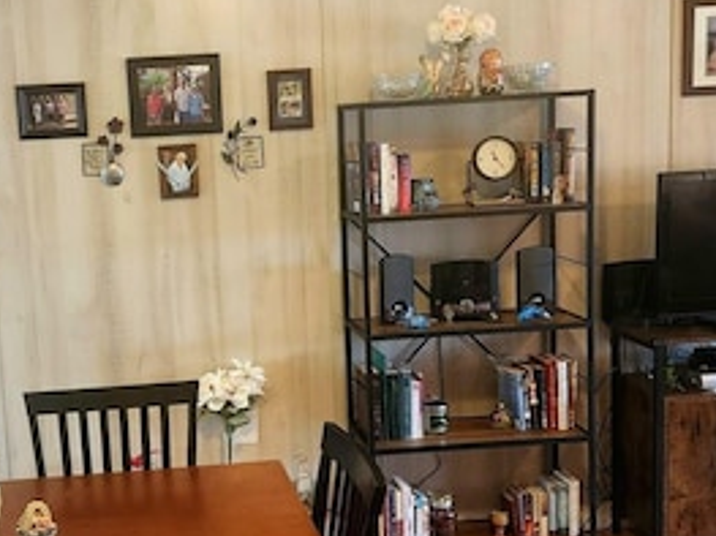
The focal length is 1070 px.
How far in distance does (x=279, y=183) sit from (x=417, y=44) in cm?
74

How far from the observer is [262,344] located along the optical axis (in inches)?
165

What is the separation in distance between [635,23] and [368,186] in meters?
1.27

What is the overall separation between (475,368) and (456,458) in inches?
14.6

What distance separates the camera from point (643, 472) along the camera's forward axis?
4.29 metres

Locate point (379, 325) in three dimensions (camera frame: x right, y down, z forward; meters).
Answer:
(0.07, 0.21, 4.01)

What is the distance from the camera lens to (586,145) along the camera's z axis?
4.11 m

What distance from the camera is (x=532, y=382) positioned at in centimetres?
415

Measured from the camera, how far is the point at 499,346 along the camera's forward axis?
4.37 metres

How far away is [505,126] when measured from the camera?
4223 mm

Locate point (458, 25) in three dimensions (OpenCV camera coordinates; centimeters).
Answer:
(34, -85, 391)

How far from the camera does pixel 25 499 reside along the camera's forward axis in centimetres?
261

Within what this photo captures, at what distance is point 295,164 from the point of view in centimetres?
412

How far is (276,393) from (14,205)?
1.26 m

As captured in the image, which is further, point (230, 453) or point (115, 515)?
point (230, 453)

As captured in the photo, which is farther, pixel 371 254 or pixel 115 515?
pixel 371 254

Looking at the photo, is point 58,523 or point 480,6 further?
point 480,6

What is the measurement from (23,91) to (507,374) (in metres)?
2.11

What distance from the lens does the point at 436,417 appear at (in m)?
4.09

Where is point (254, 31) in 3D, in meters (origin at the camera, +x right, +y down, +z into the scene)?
(-0.40, -0.89, 4.03)

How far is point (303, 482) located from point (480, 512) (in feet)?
2.38
